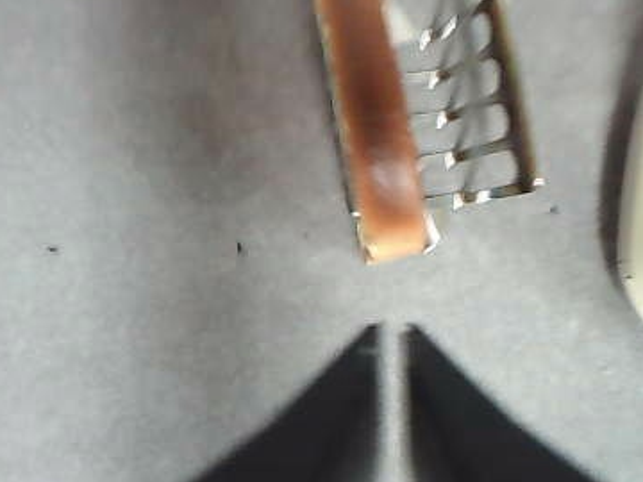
Q1. Could you estimate how far the grey tabletop near (74, 27) is from the camera?
A1. 34.0 cm

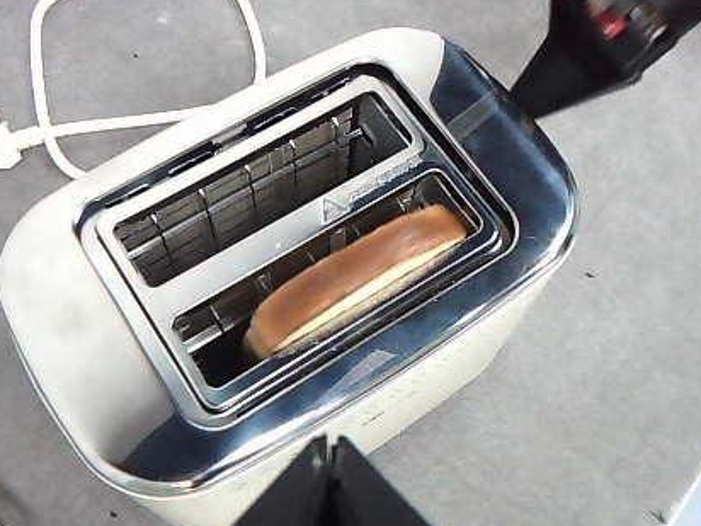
Q2. Could you estimate how far the toaster near (284, 261) is from the camera?
A2. 34.7 cm

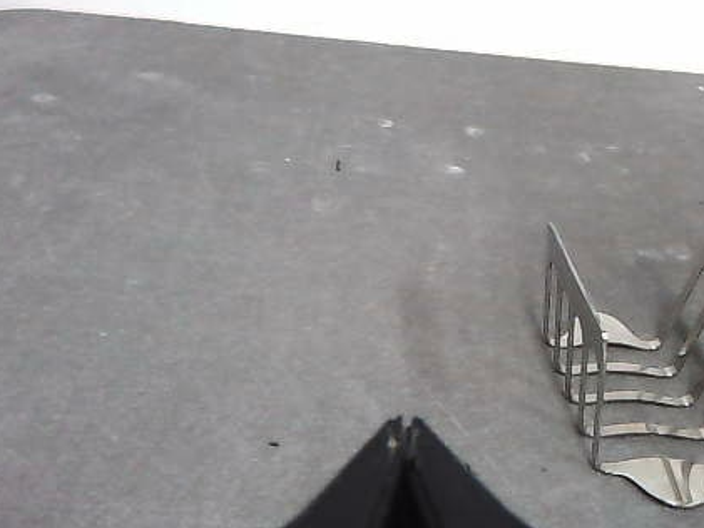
Q3. Could you estimate how far the rack near (674, 370) is from the camera?
A3. 32.6 cm

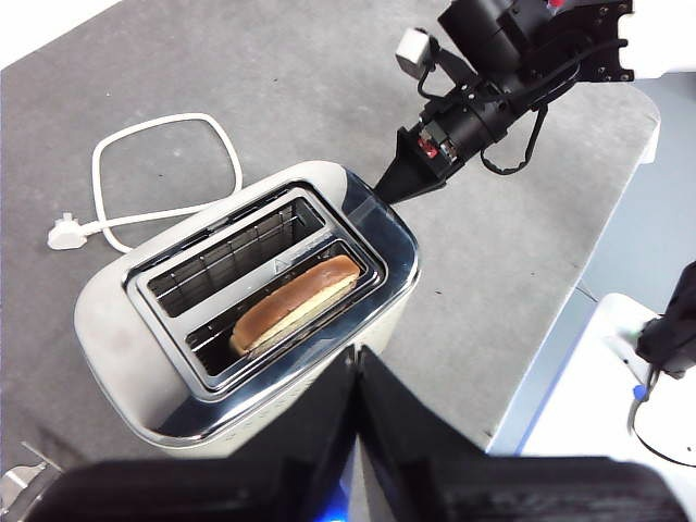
Q4. Could you estimate how far the toaster near (121, 359) is from the camera?
A4. 33.0 cm

